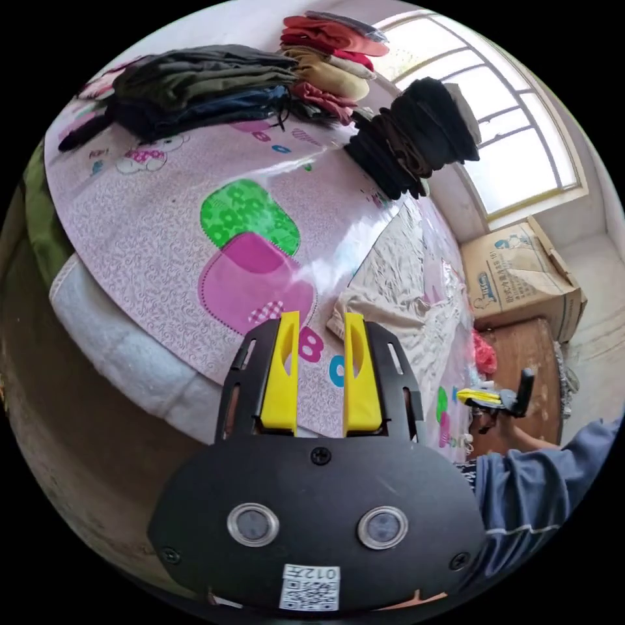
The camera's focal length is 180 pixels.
How far is the spot at <312, 297> from where the picture was taken? Roughly is fine.
286 millimetres.
How far is the spot at <285, 272> from where the picture was taken? Roughly is fine.
266 millimetres.
How far is the spot at <200, 254> from where the picture was taken? Roughly is fine.
193 millimetres.
How far is the spot at <243, 226> from where the picture was taken? Roughly is fine.
237 millimetres.
How far is the spot at <420, 232> from where the picture was taken? Roughly is fine.
800 millimetres.
How far is the spot at <372, 211> from where the picture was taken? Roughly is fine.
513 millimetres.
